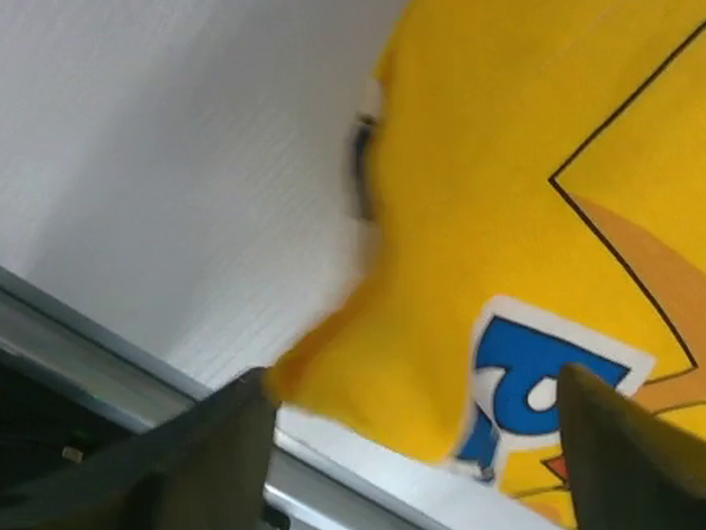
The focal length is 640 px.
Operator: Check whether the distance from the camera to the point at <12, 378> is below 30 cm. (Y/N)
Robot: Y
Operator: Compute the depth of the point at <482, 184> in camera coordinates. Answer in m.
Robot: 0.189 m
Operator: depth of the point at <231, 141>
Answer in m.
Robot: 0.186 m
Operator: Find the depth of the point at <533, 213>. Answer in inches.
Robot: 7.6 in
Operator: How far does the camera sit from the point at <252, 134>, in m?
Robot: 0.185 m
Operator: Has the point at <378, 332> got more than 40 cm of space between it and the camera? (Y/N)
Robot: N
